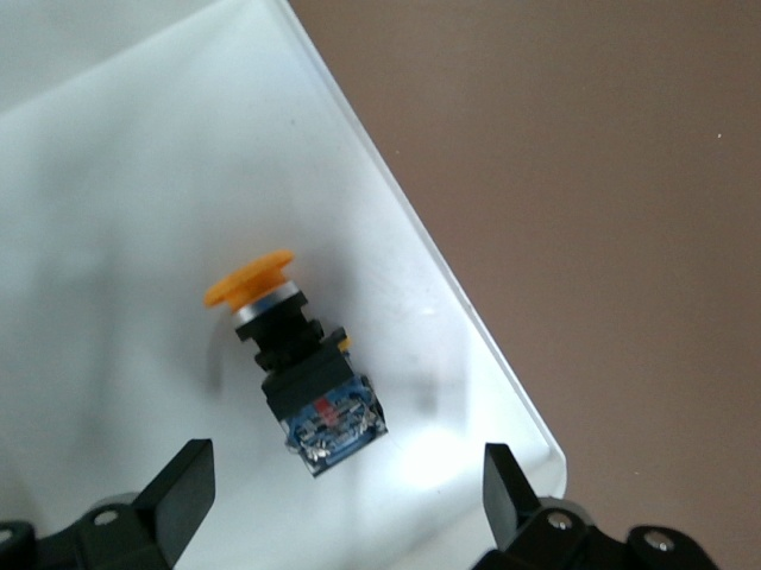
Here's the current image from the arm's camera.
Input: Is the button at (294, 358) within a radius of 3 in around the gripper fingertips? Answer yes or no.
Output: yes
